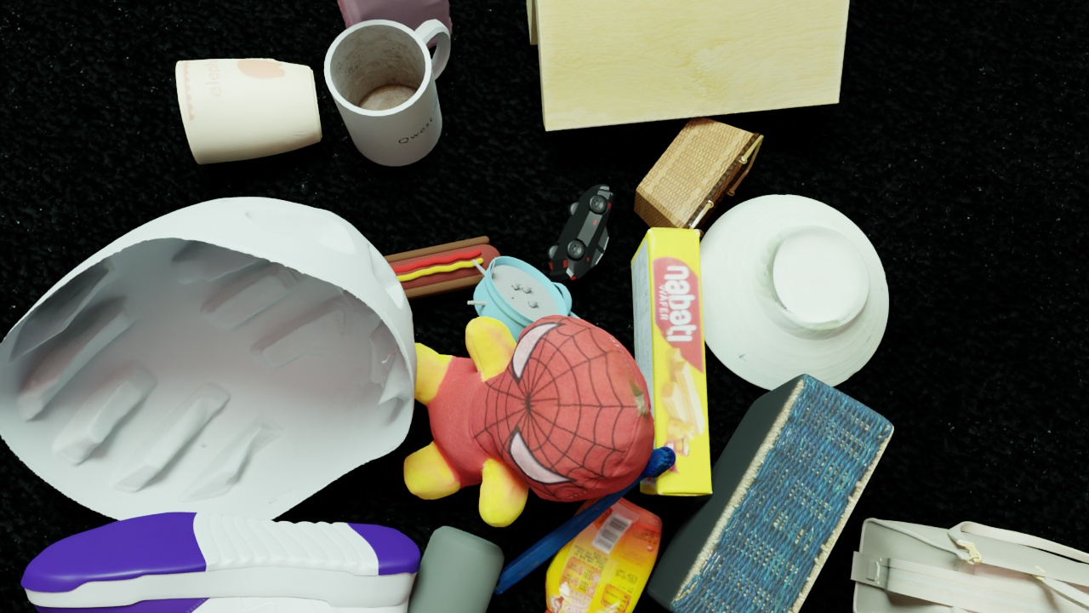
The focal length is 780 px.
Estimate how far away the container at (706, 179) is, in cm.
66.9
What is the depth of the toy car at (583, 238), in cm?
66.5
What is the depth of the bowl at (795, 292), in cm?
64.7
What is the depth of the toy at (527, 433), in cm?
55.9
